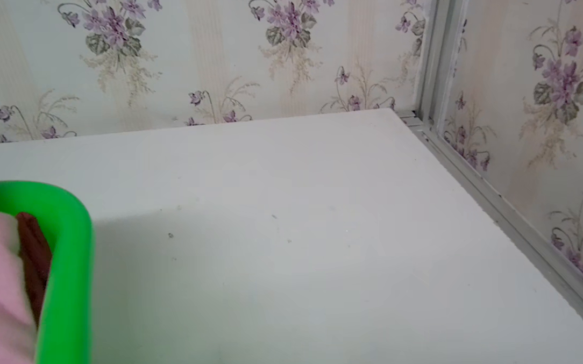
Between point (546, 86) and point (327, 306), which is further from where the shot was taken? -> Point (546, 86).
Less than 1 m between the lens and point (164, 108)? Answer yes or no. -> Yes.
point (322, 100) vs point (343, 337), which is further away -> Point (322, 100).
How far into the scene is point (444, 62), counting from the camera? -> About 0.517 m.
Is point (209, 155) more than 0.2 m from where the picture was taken? Answer yes or no. -> Yes.
If you measured straight from point (322, 100) to point (444, 62) with a ruler, what would you get? -> About 0.185 m.
